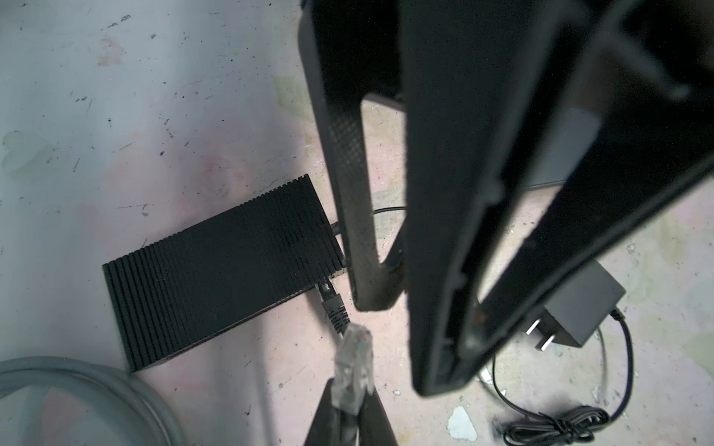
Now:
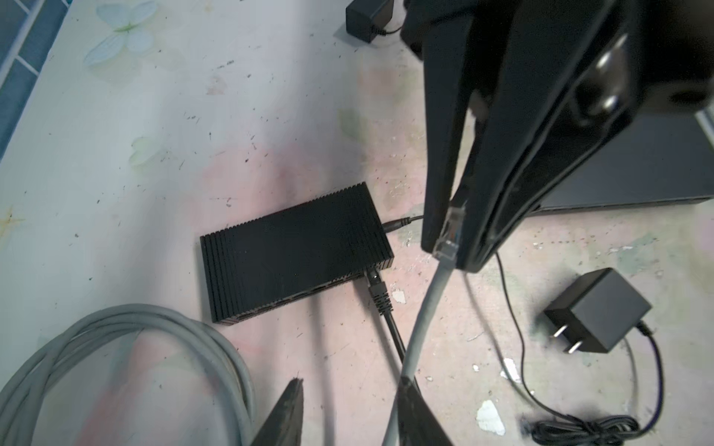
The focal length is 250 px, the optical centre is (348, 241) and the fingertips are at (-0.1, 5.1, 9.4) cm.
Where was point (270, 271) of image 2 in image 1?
[198, 299]
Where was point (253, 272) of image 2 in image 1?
[177, 303]
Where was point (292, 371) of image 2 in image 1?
[243, 406]
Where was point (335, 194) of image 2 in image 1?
[275, 192]
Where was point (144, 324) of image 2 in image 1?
[42, 383]
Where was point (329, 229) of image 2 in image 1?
[268, 239]
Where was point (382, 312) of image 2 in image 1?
[339, 329]
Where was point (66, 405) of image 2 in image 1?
out of view
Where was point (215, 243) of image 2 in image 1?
[124, 272]
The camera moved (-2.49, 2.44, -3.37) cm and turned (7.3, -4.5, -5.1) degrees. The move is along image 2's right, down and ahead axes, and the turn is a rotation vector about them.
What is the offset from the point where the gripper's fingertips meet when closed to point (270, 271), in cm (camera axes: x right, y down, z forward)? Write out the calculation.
Same point in image 1: (198, 299)
Lens distortion: small
Without the rotation = (198, 299) rotated by (-7.3, 4.5, 5.1) degrees = (213, 318)
Disparity in x = 213 - 270 = -57 px
Pixels from centre = 213 - 348 = -135 px
Depth = (focal length · move right - pixels from centre · move ahead) / disparity = (250 · (-2.49) - (-135) · (-3.37)) / (-57) = (-622.5 - 454.95) / (-57) = -1077.45 / (-57) = 18.9 cm
Right of the camera ≈ -5.9 cm
Down from the camera ≈ 2.1 cm
From the fingertips = (right, down, depth) - fingertips = (-5.9, 2.1, 18.9) - (-0.1, 5.1, 9.4) = (-5.8, -3.0, 9.5) cm
Between the fingers? no
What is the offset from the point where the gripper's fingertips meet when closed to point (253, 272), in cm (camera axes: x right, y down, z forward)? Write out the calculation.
Same point in image 1: (177, 303)
Lens distortion: small
Without the rotation = (177, 303) rotated by (-7.3, 4.5, 5.1) degrees = (193, 319)
Disparity in x = 193 - 253 = -60 px
Pixels from centre = 193 - 348 = -155 px
Depth = (focal length · move right - pixels from centre · move ahead) / disparity = (250 · (-2.49) - (-155) · (-3.37)) / (-60) = (-622.5 - 522.35) / (-60) = -1144.85 / (-60) = 19.1 cm
Right of the camera ≈ -7.1 cm
Down from the camera ≈ 2.2 cm
From the fingertips = (right, down, depth) - fingertips = (-7.1, 2.2, 19.1) - (-0.1, 5.1, 9.4) = (-7.0, -2.9, 9.7) cm
Between the fingers? no
